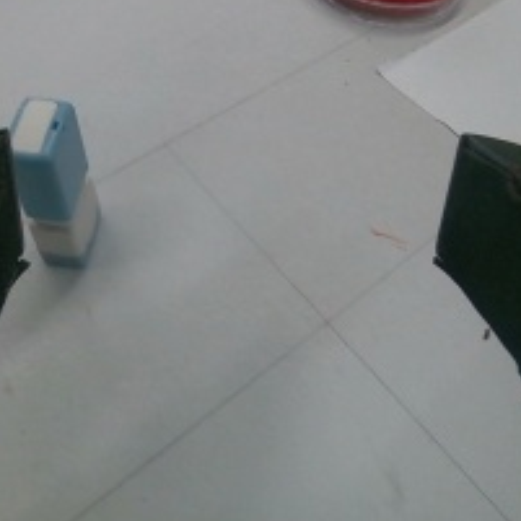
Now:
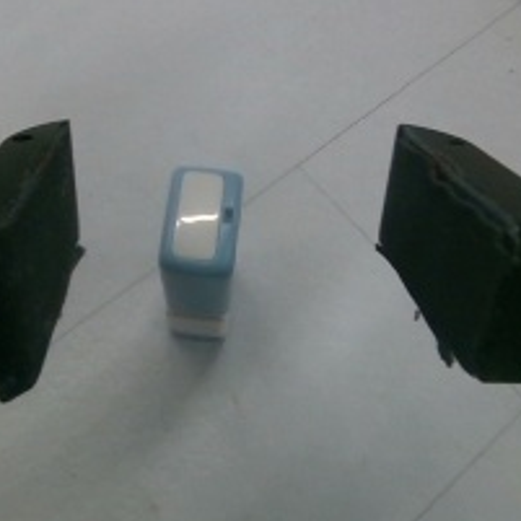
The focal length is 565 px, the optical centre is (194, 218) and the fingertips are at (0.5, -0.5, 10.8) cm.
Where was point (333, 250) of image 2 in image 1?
[186, 207]
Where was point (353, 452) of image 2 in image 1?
[178, 353]
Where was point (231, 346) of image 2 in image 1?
[92, 273]
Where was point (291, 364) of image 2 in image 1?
[140, 288]
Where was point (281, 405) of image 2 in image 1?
[126, 318]
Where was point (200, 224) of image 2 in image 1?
[33, 130]
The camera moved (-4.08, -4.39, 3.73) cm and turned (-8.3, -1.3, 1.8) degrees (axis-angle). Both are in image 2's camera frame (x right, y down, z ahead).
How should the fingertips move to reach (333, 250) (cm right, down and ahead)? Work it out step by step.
In image 1: (186, 207)
Lens distortion: small
Without the rotation = (186, 207) rotated by (8.3, 1.3, -1.8) degrees = (197, 124)
Disparity in x = 197 - 333 = -136 px
Pixels from centre = 197 - 194 = 3 px
Depth = (focal length * move right - pixels from centre * move ahead) / disparity = (565 * (-4.08) - 3 * 3.73) / (-136) = (-2305.2 - 11.19) / (-136) = -2316.39 / (-136) = 17.0 cm
Right of the camera = (x - centre x) * depth / focal length = (333 - 194) * 17.0 / 565 = 4.2 cm
Down from the camera = (y - centre y) * depth / focal length = (250 - 218) * 17.0 / 565 = 1.0 cm
Offset = (right, down, depth) - fingertips = (4.2, 1.0, 17.0) - (0.5, -0.5, 10.8) = (3.7, 1.5, 6.2) cm
If I closed now, would that point be between the fingertips? no
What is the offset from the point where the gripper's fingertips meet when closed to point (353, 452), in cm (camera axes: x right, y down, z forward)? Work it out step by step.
In image 1: (178, 353)
Lens distortion: small
Without the rotation = (178, 353) rotated by (8.3, 1.3, -1.8) degrees = (194, 269)
Disparity in y = 269 - 452 = -183 px
Pixels from centre = 269 - 218 = 51 px
Depth = (focal length * move down - pixels from centre * move ahead) / disparity = (565 * (-4.39) - 51 * 3.73) / (-183) = (-2480.35 - 190.23) / (-183) = -2670.58 / (-183) = 14.6 cm
Right of the camera = (x - centre x) * depth / focal length = (353 - 194) * 14.6 / 565 = 4.1 cm
Down from the camera = (y - centre y) * depth / focal length = (452 - 218) * 14.6 / 565 = 6.0 cm
Offset = (right, down, depth) - fingertips = (4.1, 6.0, 14.6) - (0.5, -0.5, 10.8) = (3.6, 6.5, 3.8) cm
If I closed now, would that point be between the fingertips? no
